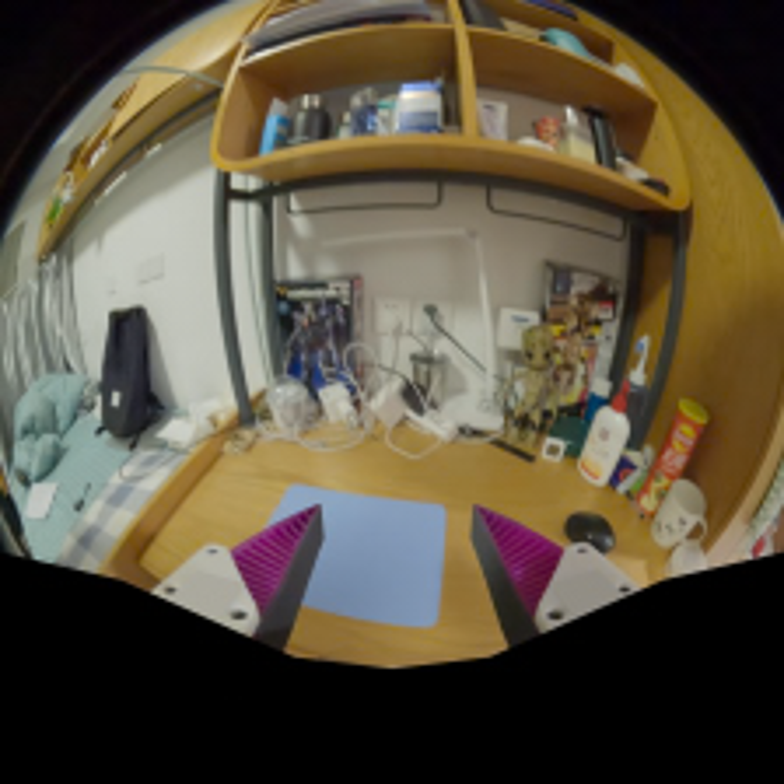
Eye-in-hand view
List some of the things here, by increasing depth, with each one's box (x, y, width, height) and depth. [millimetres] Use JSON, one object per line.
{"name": "black computer mouse", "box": [564, 511, 52, 42], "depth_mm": 355}
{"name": "blue mat", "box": [270, 486, 174, 140], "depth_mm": 369}
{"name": "white bottle", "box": [578, 382, 52, 104], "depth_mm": 428}
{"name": "blue bottle", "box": [584, 378, 28, 49], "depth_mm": 567}
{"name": "wooden figurine", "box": [504, 326, 56, 122], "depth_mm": 589}

